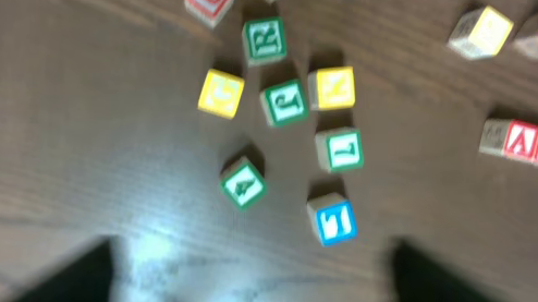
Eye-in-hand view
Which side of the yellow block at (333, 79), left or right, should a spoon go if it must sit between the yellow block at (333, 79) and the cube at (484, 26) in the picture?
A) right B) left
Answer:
A
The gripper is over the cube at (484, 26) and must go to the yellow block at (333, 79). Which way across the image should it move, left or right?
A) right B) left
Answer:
B
